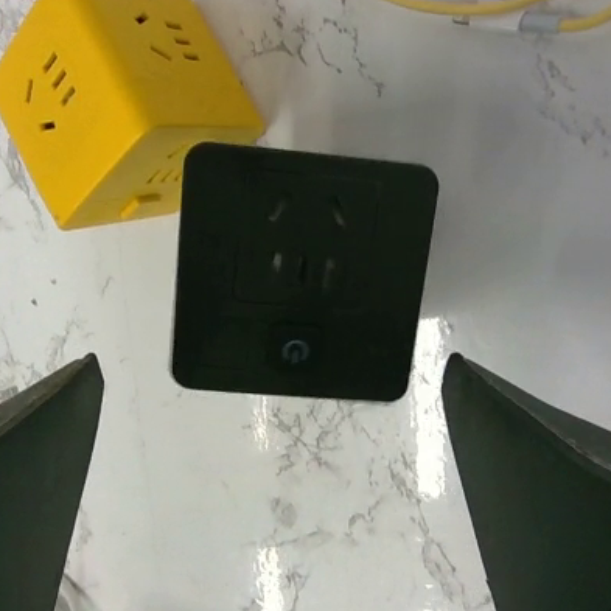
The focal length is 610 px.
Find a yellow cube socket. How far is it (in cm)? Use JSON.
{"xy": [118, 86], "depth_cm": 17.2}
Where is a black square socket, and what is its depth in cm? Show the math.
Location: (305, 282)
Edges: (177, 263), (423, 288)
Apparent size = √((423 - 177)² + (288 - 263)²) = 247 px
Physical size ≈ 5.9 cm
Distance from the camera = focal length · physical size / apparent size = 610 · 5.9 / 247 = 14.6 cm
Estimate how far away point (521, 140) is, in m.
0.170
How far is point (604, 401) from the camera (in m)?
0.172
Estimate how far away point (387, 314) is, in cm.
14.7
